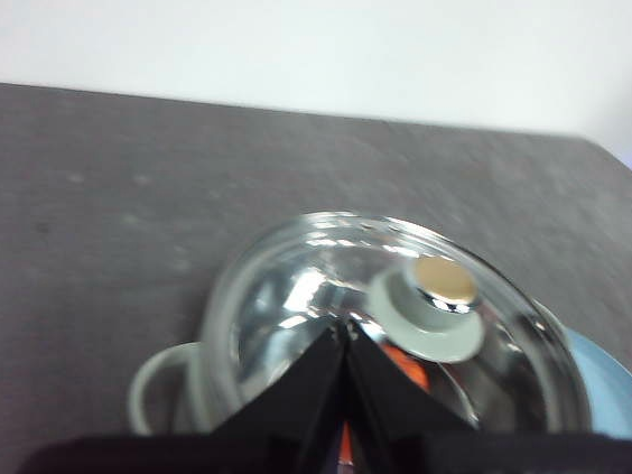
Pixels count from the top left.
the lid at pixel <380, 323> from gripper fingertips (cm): 14.8
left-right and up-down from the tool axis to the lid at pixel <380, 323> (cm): right: 2.0, then down: 7.1
